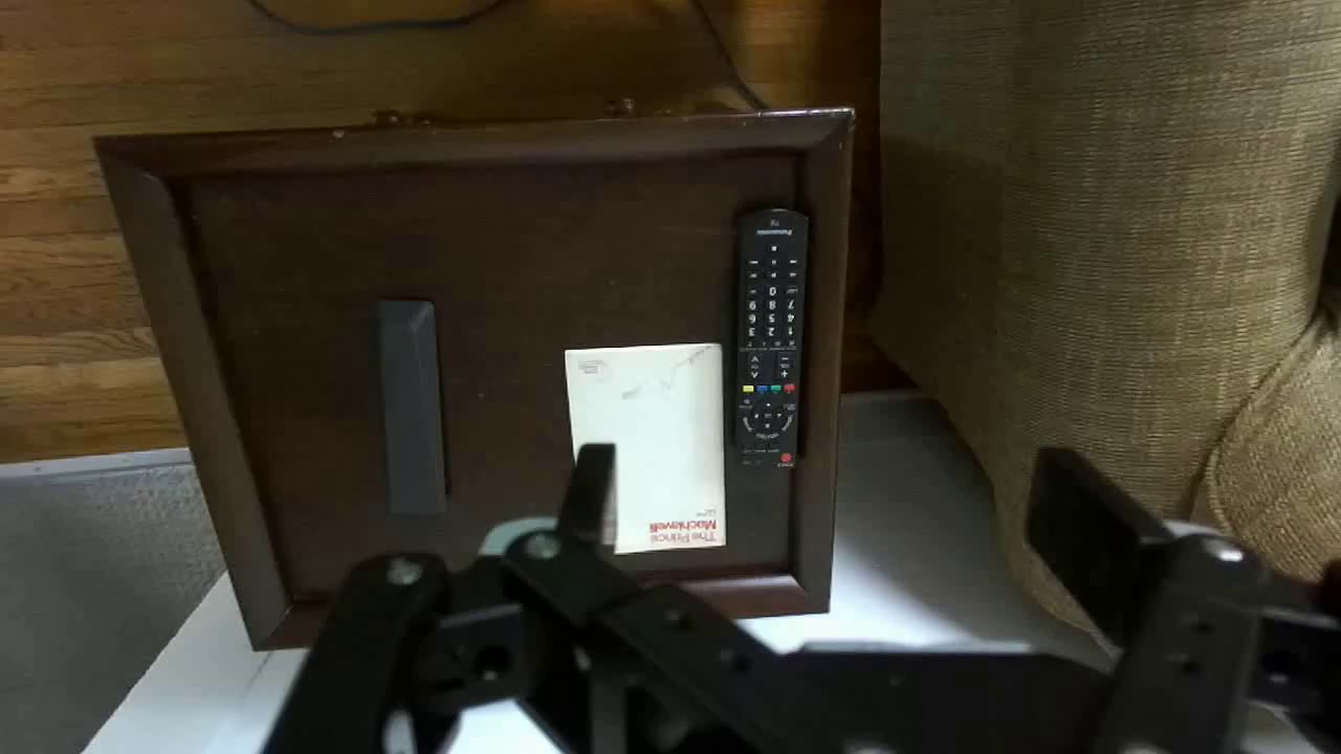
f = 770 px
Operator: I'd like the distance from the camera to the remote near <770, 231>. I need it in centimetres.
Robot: 56.1 cm.
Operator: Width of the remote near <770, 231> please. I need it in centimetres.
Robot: 4.9 cm.
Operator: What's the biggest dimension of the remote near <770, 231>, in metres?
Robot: 0.208 m.
